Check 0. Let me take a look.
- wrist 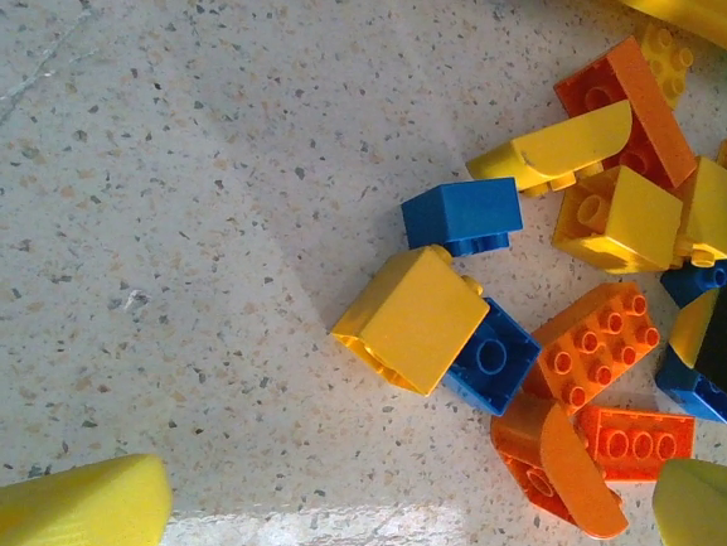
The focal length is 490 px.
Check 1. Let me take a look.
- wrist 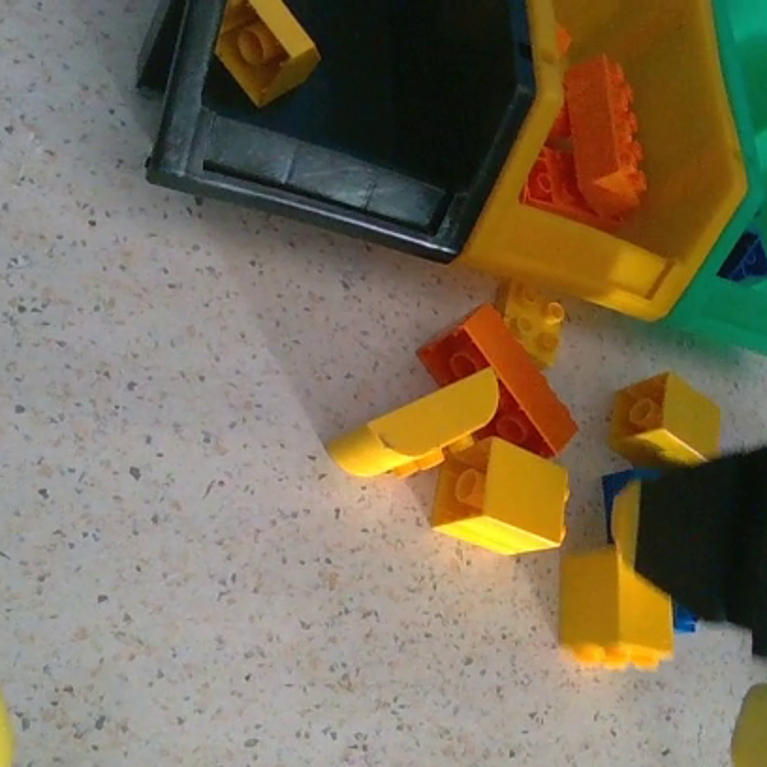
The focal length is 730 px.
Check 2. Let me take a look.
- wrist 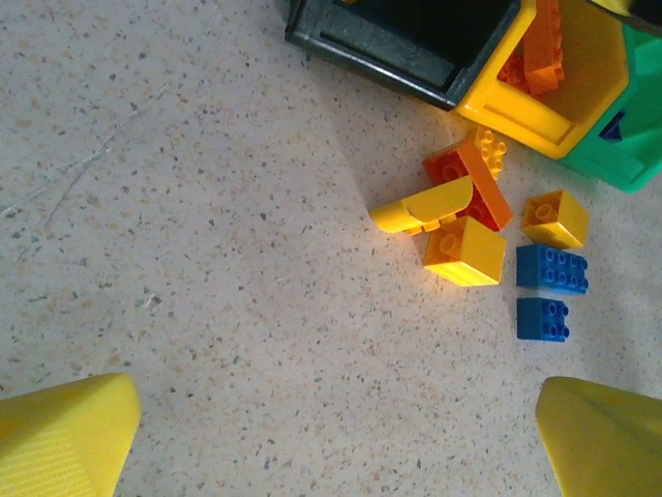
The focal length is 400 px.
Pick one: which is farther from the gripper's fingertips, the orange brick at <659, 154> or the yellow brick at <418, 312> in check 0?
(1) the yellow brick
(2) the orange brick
(2) the orange brick
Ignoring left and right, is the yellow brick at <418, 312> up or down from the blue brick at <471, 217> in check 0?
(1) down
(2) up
(1) down
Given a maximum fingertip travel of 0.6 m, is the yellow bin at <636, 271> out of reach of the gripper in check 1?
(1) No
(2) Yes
(1) No
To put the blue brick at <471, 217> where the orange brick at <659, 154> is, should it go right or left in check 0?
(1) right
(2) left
(1) right
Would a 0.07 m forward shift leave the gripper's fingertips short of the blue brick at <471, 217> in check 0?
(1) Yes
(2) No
(1) Yes
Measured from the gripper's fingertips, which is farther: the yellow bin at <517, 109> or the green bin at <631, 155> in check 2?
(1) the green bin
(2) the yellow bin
(1) the green bin
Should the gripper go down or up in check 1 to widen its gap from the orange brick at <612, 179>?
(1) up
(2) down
(2) down
